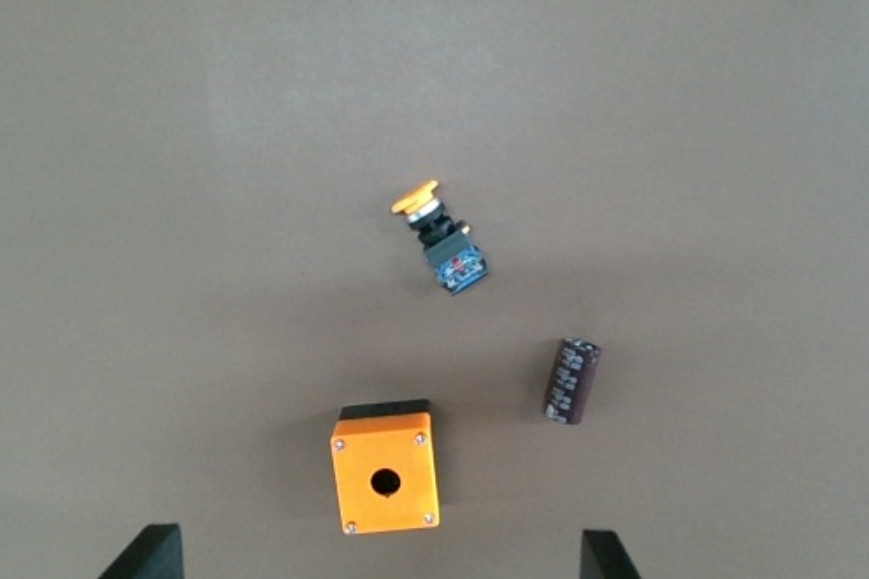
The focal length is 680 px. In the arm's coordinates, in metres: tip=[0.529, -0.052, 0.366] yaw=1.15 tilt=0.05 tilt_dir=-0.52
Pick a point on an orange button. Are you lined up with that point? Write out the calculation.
Orange button: pixel (439, 234)
Spot straight below the gripper: (416, 297)
Offset right in the picture ≈ 0.018 m
Offset up in the picture ≈ 0.050 m
Picture right, in the arm's axes = (cos(yaw), sin(yaw)) = (cos(1.15), sin(1.15)) = (0.408, 0.913)
Picture up, in the arm's axes = (-sin(yaw), cos(yaw)) = (-0.913, 0.408)
Move = offset right × picture right + offset up × picture up = 0.018 × (0.408, 0.913) + 0.050 × (-0.913, 0.408) = (-0.038, 0.037) m
New position = tip + move = (0.529, -0.052) + (-0.038, 0.037) = (0.491, -0.015) m
Distance to move = √((-0.038)² + 0.037²) = 0.053 m
Lined up (within 0.02 m)? 0.053 ≥ 0.02, so no
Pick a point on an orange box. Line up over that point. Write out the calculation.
Orange box: pixel (387, 467)
Spot straight below the gripper: (416, 297)
Offset right in the picture ≈ -0.022 m
Offset up in the picture ≈ -0.114 m
Picture right, in the arm's axes = (cos(yaw), sin(yaw)) = (cos(1.15), sin(1.15)) = (0.408, 0.913)
Picture up, in the arm's axes = (-sin(yaw), cos(yaw)) = (-0.913, 0.408)
Move = offset right × picture right + offset up × picture up = -0.022 × (0.408, 0.913) + (-0.114) × (-0.913, 0.408) = (0.095, -0.067) m
New position = tip + move = (0.529, -0.052) + (0.095, -0.067) = (0.624, -0.119) m
Distance to move = √(0.095² + (-0.067)²) = 0.116 m
Lined up already (within 0.02 m)? 0.116 ≥ 0.02, so no
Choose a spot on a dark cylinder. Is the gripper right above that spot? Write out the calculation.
Dark cylinder: pixel (574, 381)
Spot straight below the gripper: (416, 297)
Offset right in the picture ≈ 0.119 m
Offset up in the picture ≈ -0.062 m
Picture right, in the arm's axes = (cos(yaw), sin(yaw)) = (cos(1.15), sin(1.15)) = (0.408, 0.913)
Picture up, in the arm's axes = (-sin(yaw), cos(yaw)) = (-0.913, 0.408)
Move = offset right × picture right + offset up × picture up = 0.119 × (0.408, 0.913) + (-0.062) × (-0.913, 0.408) = (0.105, 0.083) m
New position = tip + move = (0.529, -0.052) + (0.105, 0.083) = (0.634, 0.031) m
Distance to move = √(0.105² + 0.083²) = 0.134 m
Lined up (within 0.02 m)? 0.134 ≥ 0.02, so no
